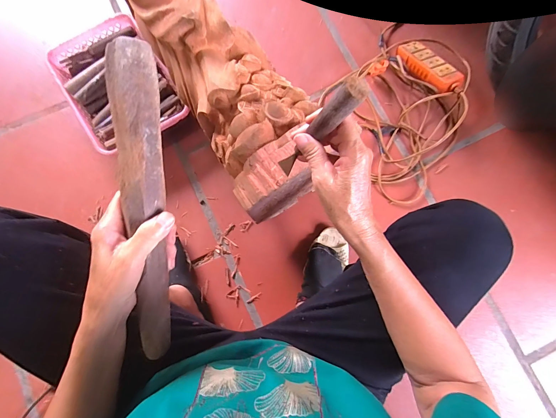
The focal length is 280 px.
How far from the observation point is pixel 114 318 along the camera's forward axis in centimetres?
29.3

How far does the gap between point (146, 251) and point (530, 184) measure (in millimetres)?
854

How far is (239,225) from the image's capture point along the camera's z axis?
0.696 meters

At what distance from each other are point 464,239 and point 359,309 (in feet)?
0.517

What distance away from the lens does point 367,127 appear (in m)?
0.734

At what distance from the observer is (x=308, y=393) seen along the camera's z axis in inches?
11.45

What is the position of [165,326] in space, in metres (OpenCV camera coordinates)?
(-0.131, 0.137, 0.332)

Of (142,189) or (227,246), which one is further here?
(227,246)

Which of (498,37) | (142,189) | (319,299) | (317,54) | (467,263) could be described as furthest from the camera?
(317,54)

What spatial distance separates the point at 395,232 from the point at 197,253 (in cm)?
47.2

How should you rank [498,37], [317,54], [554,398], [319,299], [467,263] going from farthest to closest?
[554,398]
[317,54]
[498,37]
[319,299]
[467,263]

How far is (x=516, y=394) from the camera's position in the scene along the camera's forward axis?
664mm

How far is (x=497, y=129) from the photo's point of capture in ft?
2.321

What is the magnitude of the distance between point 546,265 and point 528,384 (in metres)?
0.281

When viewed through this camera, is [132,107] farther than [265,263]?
No

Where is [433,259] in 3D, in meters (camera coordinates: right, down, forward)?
(0.187, 0.061, 0.341)

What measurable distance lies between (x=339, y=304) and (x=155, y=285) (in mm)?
245

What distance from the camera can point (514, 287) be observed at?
676mm

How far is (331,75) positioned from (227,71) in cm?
37.6

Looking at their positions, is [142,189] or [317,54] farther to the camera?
[317,54]

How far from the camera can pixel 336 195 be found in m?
0.289

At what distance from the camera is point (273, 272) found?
672mm

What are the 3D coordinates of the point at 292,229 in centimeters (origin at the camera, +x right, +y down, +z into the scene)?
(3.6, 5.1, 69.8)
